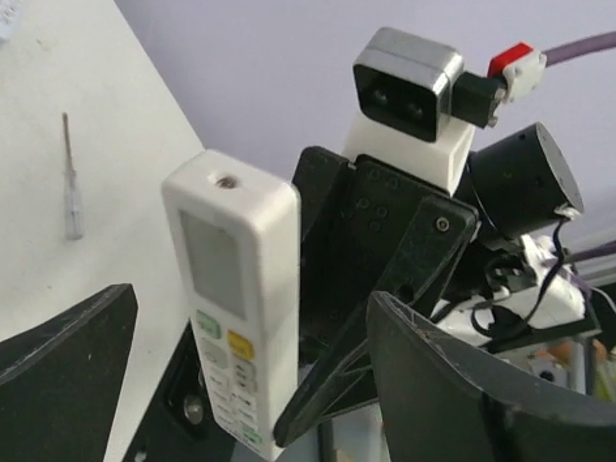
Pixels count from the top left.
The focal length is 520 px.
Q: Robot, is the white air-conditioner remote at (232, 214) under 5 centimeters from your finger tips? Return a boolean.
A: true
